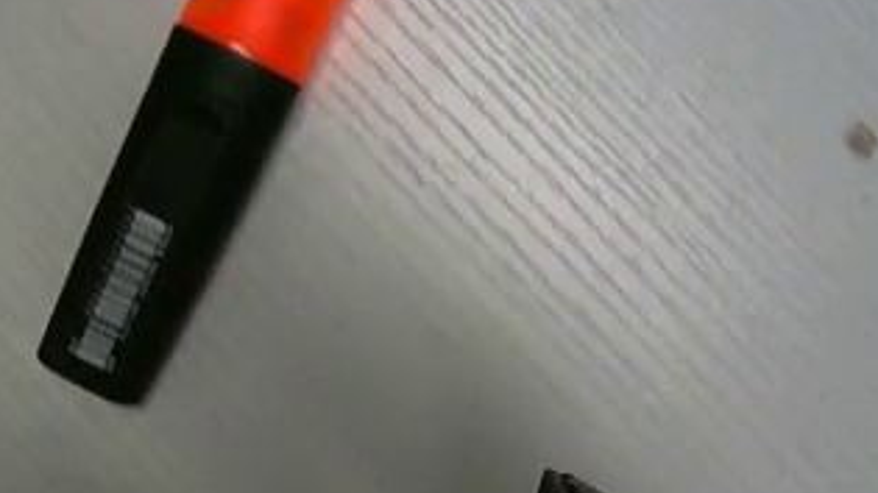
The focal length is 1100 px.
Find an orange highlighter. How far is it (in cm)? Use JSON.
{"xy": [243, 45], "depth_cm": 20.4}
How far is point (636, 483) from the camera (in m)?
0.22
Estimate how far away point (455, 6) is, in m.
0.21
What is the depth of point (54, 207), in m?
0.23
